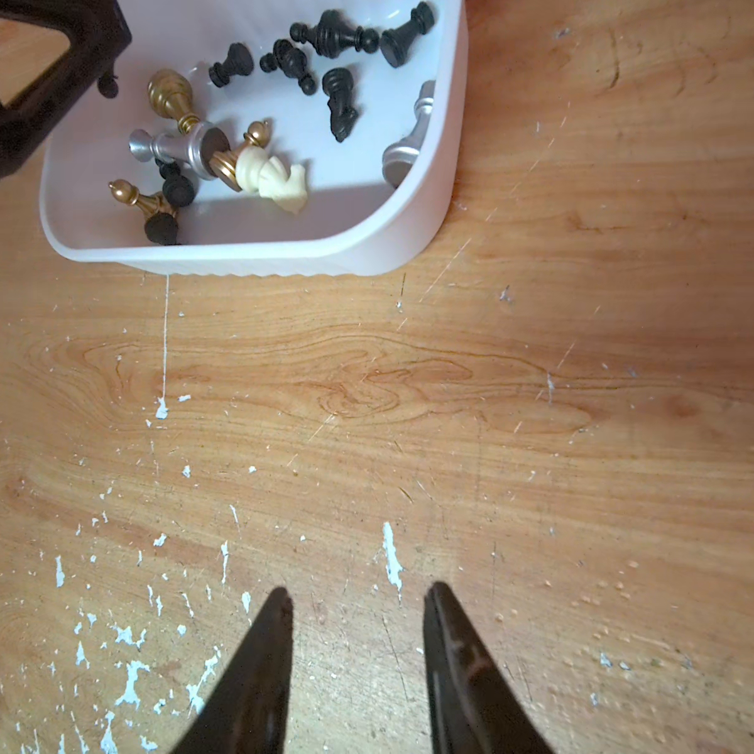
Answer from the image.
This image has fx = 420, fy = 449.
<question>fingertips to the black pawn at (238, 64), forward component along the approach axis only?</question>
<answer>26.2 cm in the pointing direction.</answer>
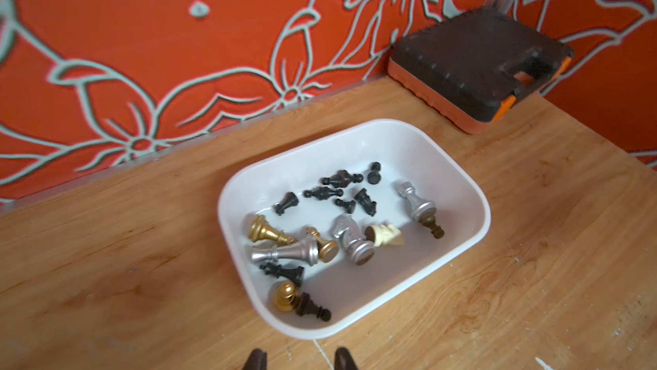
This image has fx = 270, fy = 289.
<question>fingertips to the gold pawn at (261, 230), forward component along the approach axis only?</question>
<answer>17.3 cm in the pointing direction.</answer>
